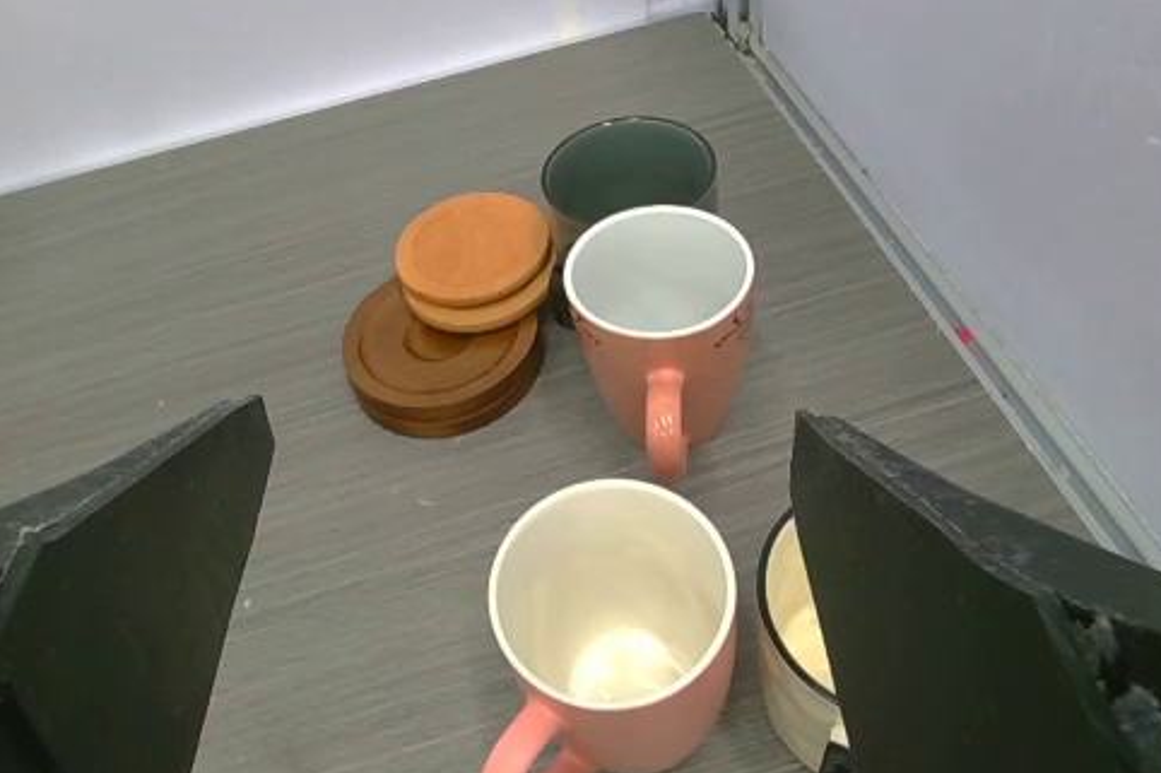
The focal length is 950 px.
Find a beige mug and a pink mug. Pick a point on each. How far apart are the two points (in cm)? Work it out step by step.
Beige mug: at (786, 692), depth ≈ 32.4 cm
Pink mug: at (610, 579), depth ≈ 36.1 cm
Difference across the image ≈ 6.5 cm
Depth difference = 36.1 - 32.4 = 3.7 cm
Straight-line distance = √(difference across the image² + depth difference²) = √(6.5² + 3.7²) = 7.5 cm
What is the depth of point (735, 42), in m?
0.761
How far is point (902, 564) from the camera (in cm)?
10.3
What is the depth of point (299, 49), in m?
0.725
